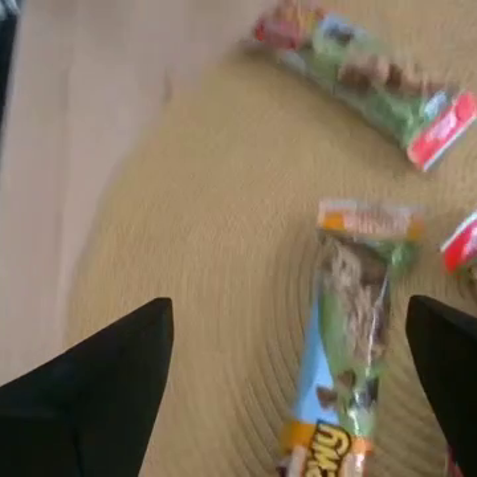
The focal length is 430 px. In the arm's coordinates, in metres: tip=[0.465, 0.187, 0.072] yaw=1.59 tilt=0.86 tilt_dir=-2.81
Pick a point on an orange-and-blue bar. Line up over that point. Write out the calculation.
Orange-and-blue bar: pixel (351, 330)
Where the gripper would land: (332, 354)
Gap right in the picture ≈ 0.007 m
Gap up in the picture ≈ 0.009 m
Picture right, in the arm's axes = (cos(yaw), sin(yaw)) = (cos(1.59), sin(1.59)) = (-0.019, 1.000)
Picture up, in the arm's axes = (-sin(yaw), cos(yaw)) = (-1.000, -0.019)
Move = gap right · picture right + gap up · picture up = 0.007 · (-0.019, 1.000) + 0.009 · (-1.000, -0.019) = (-0.009, 0.007) m
Goal = tip + move = (0.465, 0.187) + (-0.009, 0.007) = (0.456, 0.194) m
Distance to move = √((-0.009)² + 0.007²) = 0.011 m
Already lined up (within 0.02 m)? 0.011 < 0.02, so yes
